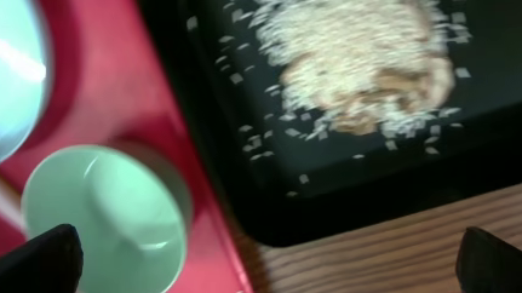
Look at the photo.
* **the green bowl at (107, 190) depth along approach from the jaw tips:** 6.9 inches
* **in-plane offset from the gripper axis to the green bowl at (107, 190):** left: 5.0 inches; down: 4.7 inches
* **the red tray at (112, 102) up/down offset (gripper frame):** down: 1.9 inches
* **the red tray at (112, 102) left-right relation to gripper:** left
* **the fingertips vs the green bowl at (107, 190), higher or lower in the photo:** lower
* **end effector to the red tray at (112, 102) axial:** 7.4 inches
